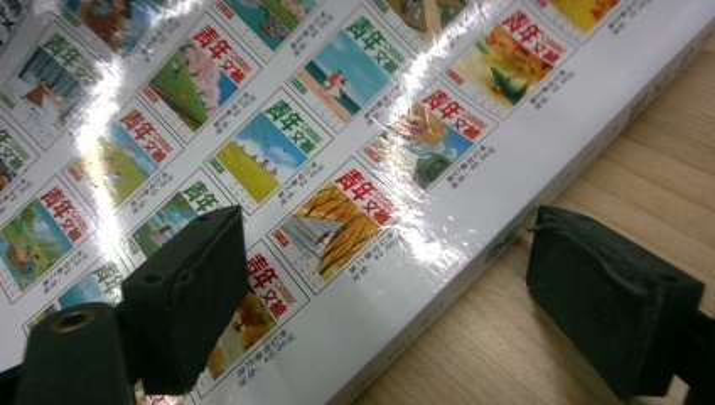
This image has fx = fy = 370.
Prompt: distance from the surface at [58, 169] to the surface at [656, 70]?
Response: 216 millimetres.

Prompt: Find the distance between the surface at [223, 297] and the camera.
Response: 80 millimetres.

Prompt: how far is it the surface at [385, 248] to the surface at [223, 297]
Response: 49 millimetres.

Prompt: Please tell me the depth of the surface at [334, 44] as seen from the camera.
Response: 136 millimetres.

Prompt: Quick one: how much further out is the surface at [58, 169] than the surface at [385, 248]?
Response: 36 millimetres.

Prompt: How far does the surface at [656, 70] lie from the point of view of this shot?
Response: 109 millimetres.

